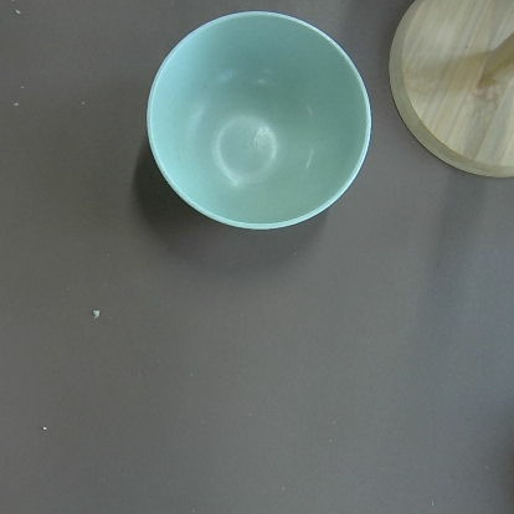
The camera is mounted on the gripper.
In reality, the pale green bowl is 134mm wide.
